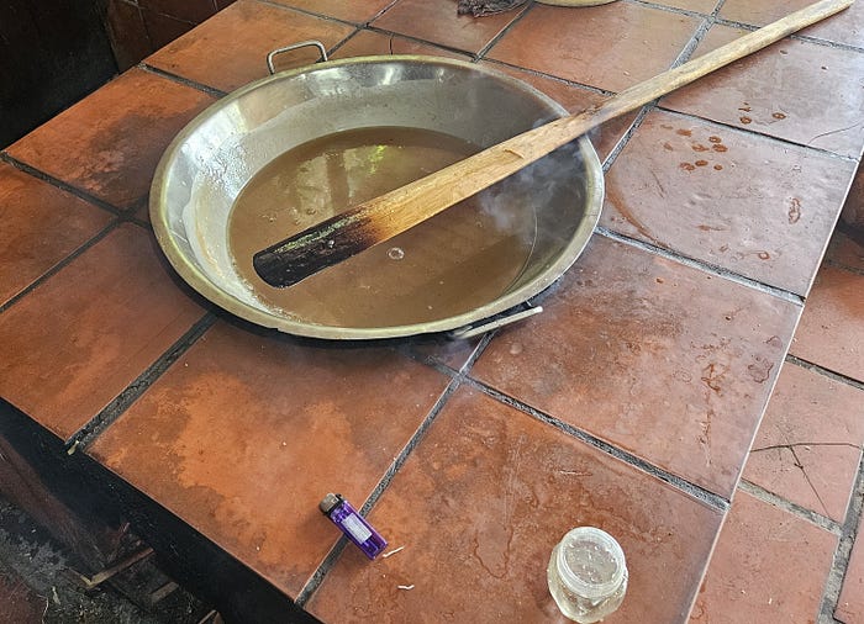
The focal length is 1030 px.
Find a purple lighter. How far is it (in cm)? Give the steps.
Pixel: (353, 524)
Edge pixels: (324, 497), (380, 551)
Size in pixels = sqrt((380 - 324)**2 + (551 - 497)**2) = 78 px
True size ~ 7.3 cm
Depth = focal length * true size / size in pixels = 1030 * 7.3 / 78 = 96.4 cm
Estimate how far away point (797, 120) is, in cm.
140.1
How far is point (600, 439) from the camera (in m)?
1.030
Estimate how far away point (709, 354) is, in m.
1.102
